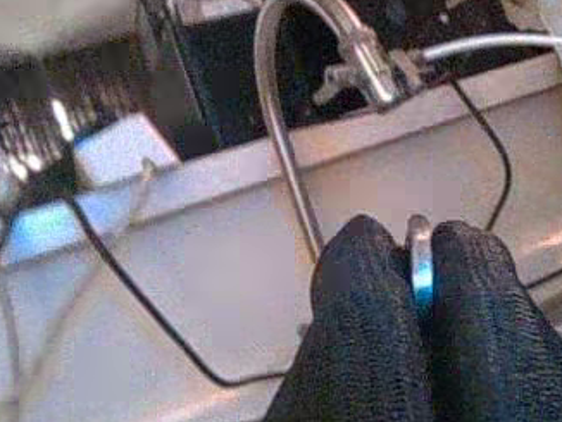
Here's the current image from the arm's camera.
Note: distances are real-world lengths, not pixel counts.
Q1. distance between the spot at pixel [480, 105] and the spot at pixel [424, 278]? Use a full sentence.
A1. A straight line from the spot at pixel [480, 105] to the spot at pixel [424, 278] would be 0.673 m long.

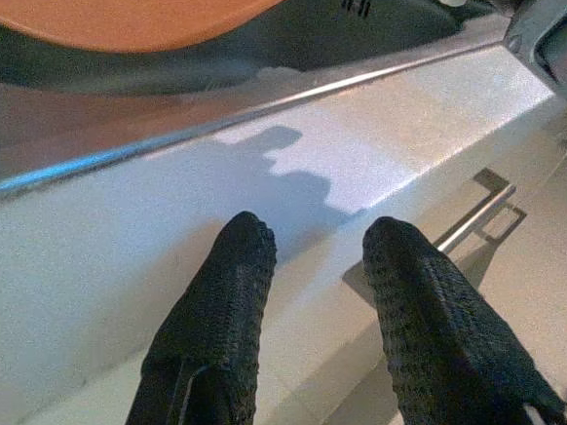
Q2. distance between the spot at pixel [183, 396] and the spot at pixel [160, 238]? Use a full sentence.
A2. A straight line from the spot at pixel [183, 396] to the spot at pixel [160, 238] would be 0.062 m long.

